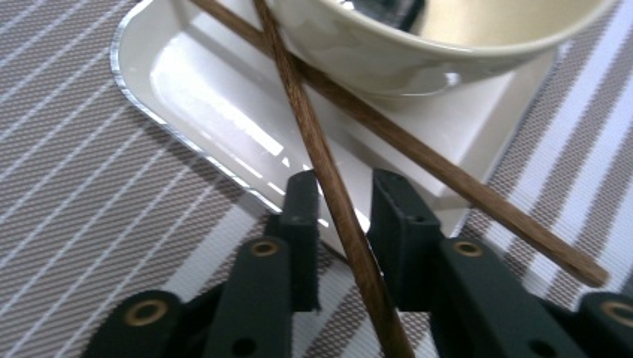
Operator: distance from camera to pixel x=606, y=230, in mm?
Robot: 146 millimetres from the camera.
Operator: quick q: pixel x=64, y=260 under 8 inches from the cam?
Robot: Yep.
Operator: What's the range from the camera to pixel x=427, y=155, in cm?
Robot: The camera is 12 centimetres from pixel x=427, y=155.
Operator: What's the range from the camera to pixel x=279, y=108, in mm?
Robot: Somewhere near 142 millimetres.
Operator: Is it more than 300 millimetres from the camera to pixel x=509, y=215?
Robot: Nope.
